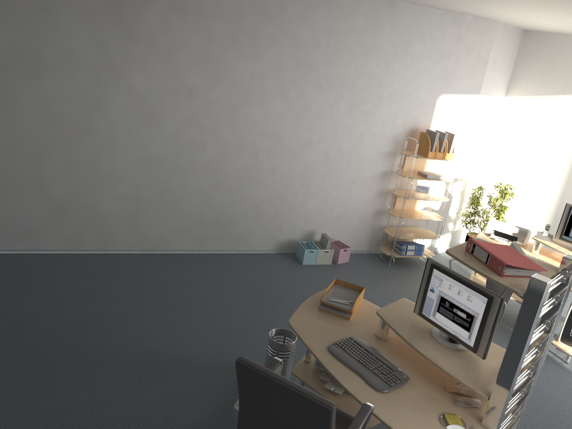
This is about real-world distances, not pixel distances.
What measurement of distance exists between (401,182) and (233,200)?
84.6 inches

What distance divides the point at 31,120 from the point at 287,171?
2.65 m

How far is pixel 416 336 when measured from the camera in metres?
2.90

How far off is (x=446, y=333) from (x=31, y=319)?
10.5ft

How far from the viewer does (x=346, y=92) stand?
18.3 feet

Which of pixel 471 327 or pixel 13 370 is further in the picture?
pixel 13 370

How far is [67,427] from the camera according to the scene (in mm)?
3032

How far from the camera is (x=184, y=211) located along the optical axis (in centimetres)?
547

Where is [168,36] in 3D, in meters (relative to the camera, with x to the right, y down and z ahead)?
(-1.14, -1.72, 4.79)

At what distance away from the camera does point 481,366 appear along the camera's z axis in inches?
107

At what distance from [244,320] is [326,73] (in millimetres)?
2795

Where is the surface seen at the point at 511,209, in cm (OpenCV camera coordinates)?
(310, -7, 682)

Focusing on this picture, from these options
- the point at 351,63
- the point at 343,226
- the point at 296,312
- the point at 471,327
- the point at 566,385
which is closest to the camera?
the point at 471,327

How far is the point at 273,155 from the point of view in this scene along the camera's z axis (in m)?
5.56

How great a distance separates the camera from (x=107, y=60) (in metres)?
4.70

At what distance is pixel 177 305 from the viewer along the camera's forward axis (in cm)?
454

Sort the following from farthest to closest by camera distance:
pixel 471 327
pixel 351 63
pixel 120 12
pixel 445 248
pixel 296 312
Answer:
pixel 445 248 > pixel 351 63 > pixel 120 12 > pixel 296 312 > pixel 471 327

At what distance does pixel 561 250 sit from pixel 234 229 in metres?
3.41

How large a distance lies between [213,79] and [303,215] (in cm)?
190

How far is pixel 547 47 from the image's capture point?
6.24 m

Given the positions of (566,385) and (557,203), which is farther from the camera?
(557,203)

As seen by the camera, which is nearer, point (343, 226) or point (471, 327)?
point (471, 327)

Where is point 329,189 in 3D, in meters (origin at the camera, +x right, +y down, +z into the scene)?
(0.52, -0.30, 5.93)
